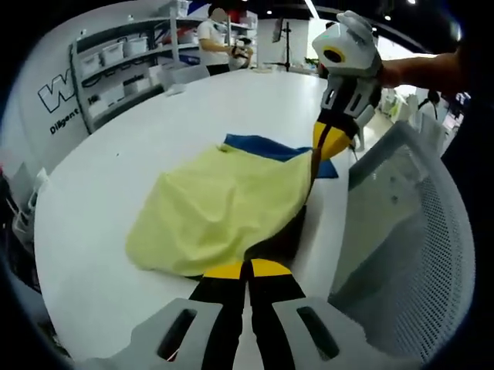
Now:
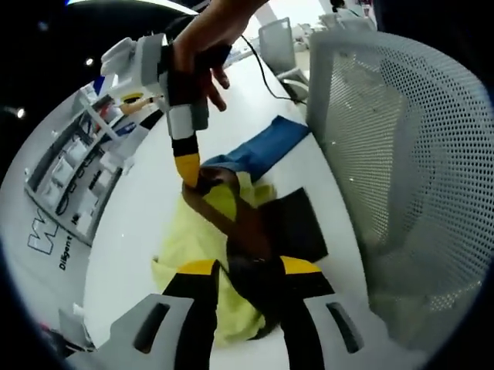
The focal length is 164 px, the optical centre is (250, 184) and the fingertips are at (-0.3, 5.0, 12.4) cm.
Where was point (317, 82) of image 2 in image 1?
[378, 150]
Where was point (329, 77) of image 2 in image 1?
[388, 153]
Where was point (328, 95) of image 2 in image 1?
[379, 163]
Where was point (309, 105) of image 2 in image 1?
[361, 160]
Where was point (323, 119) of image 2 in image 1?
[364, 176]
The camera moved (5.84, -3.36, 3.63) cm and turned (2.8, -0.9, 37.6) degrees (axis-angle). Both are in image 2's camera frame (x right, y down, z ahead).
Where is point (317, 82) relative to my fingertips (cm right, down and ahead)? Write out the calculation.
In image 1: (378, 150)
Lens distortion: too large to triangulate
Estimated depth ≈ 21.1 cm
Right of the camera ≈ 10.9 cm
Down from the camera ≈ -16.5 cm
From the fingertips = (right, down, depth) - fingertips = (10.9, -16.5, 21.1) - (-0.3, 5.0, 12.4) = (11.2, -21.5, 8.7) cm
Is that point where the fingertips would close? no
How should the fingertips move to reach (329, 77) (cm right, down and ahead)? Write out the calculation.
In image 1: (388, 153)
Lens distortion: too large to triangulate
Estimated depth ≈ 18.7 cm
Right of the camera ≈ 11.9 cm
Down from the camera ≈ -16.2 cm
From the fingertips = (right, down, depth) - fingertips = (11.9, -16.2, 18.7) - (-0.3, 5.0, 12.4) = (12.2, -21.2, 6.3) cm
Is that point where the fingertips would close? no
